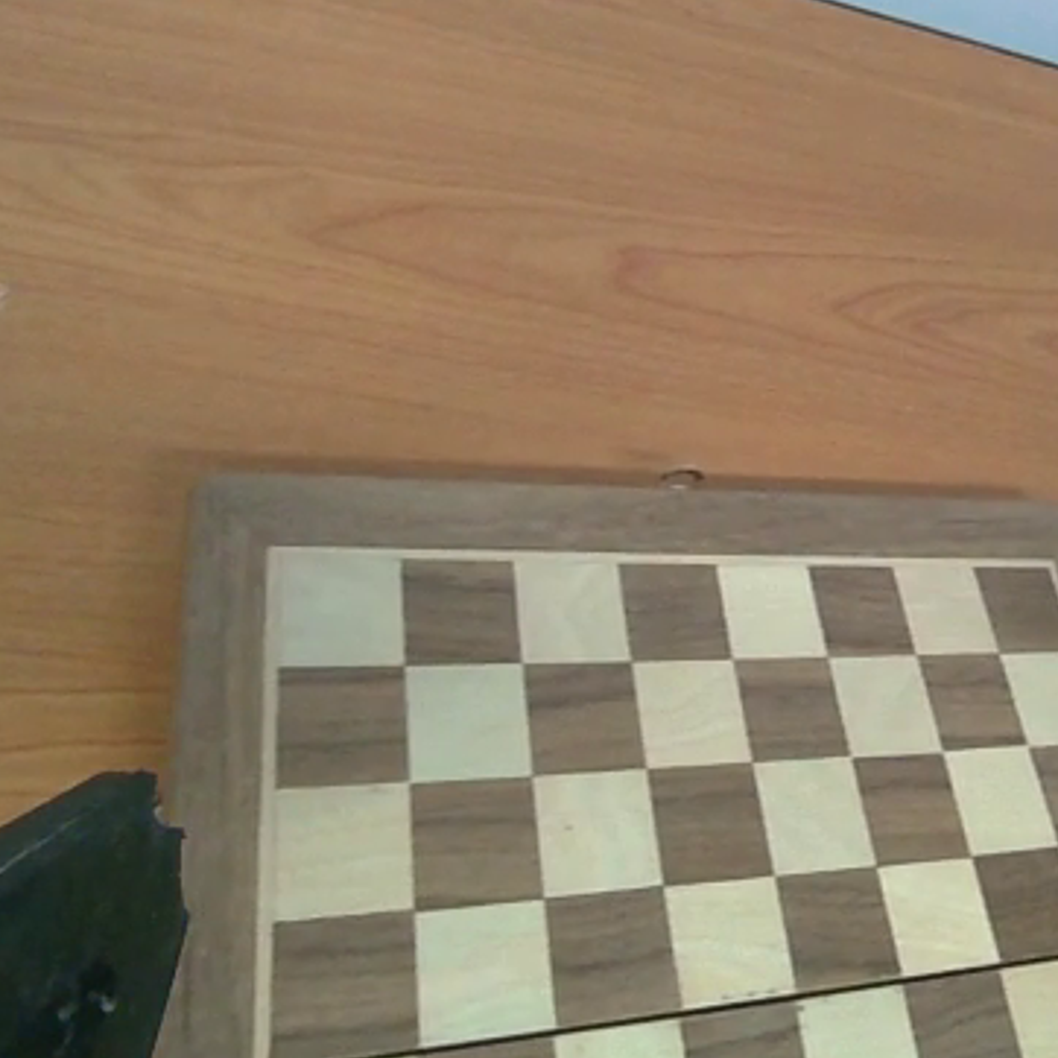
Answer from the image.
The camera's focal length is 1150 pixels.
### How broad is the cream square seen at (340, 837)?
3.1 cm

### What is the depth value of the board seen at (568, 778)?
28.9 cm

